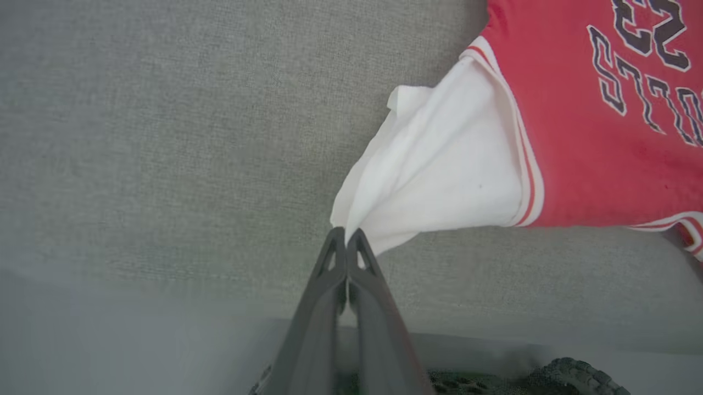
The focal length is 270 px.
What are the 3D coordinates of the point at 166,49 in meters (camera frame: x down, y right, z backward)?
(-0.104, -0.120, -0.167)

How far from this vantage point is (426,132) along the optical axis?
0.480 feet

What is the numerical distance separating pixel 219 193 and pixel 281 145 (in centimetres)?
5.0

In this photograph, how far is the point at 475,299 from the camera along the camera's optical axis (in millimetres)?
192

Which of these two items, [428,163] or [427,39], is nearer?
[428,163]

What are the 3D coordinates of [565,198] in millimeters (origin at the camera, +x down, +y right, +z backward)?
(-7, 130, -160)

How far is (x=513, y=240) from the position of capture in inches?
7.57

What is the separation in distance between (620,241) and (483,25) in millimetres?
199

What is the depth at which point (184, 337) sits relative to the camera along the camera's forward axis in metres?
0.17

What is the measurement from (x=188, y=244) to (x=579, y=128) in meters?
0.26

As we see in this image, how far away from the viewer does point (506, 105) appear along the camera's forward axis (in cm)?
15.9

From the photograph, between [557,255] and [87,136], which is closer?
[87,136]

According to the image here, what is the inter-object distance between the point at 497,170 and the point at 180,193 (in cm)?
19.1

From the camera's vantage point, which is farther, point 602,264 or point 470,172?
point 602,264

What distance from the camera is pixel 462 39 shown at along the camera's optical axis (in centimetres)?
19.3

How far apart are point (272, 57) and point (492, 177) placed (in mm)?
158

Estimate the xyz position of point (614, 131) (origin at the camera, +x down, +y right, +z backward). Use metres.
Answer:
(-0.051, 0.170, -0.166)

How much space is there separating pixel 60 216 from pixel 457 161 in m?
0.24

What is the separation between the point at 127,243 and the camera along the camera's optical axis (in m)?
0.16

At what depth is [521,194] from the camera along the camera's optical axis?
0.16 m

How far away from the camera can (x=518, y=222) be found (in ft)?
0.54
